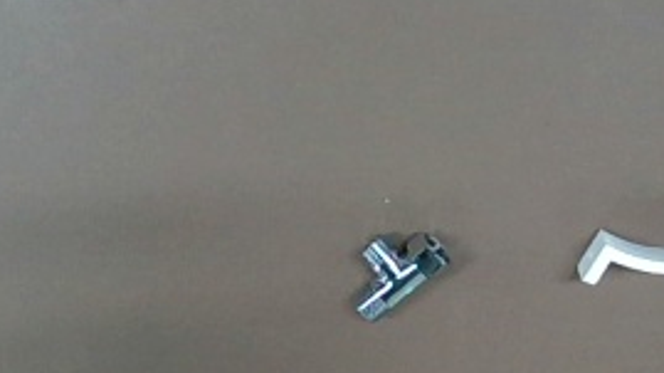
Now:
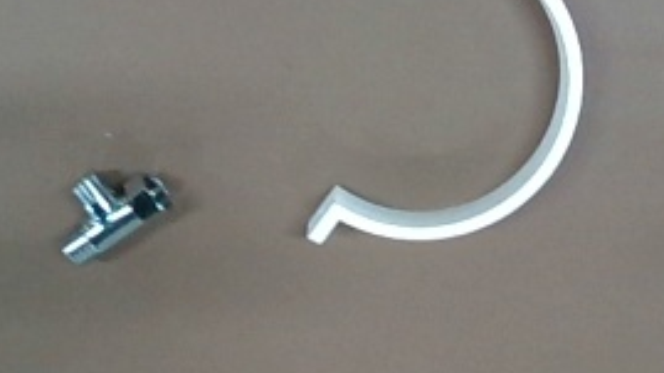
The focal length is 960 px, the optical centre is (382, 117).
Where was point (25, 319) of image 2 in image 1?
out of view
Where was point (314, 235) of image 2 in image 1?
[588, 277]
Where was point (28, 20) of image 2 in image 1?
[310, 104]
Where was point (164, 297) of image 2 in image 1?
[446, 347]
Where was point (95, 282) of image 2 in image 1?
[386, 337]
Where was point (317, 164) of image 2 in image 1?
[580, 211]
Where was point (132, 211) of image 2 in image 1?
[416, 267]
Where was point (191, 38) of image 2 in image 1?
[456, 105]
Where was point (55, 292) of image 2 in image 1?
[351, 349]
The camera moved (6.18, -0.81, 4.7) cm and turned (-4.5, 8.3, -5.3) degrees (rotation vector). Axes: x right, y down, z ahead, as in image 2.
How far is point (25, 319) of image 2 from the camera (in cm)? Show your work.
In image 1: out of view, so can't triangulate
Depth by eye ≈ 50.6 cm
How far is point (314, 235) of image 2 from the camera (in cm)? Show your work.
In image 1: (588, 277)
Lens distortion: small
Without the rotation = (588, 277) rotated by (4.5, -8.3, 5.3) degrees = (433, 209)
Shift in x = 433 − 314 = 119 px
Pixels from centre = 433 − 382 = 51 px
Depth = (focal length × move right − pixels from centre × move ahead) ÷ shift = (960 × 6.18 − 51 × 4.7) ÷ 119 = (5932.8 − 239.7) ÷ 119 = 5693.1 ÷ 119 = 47.8 cm
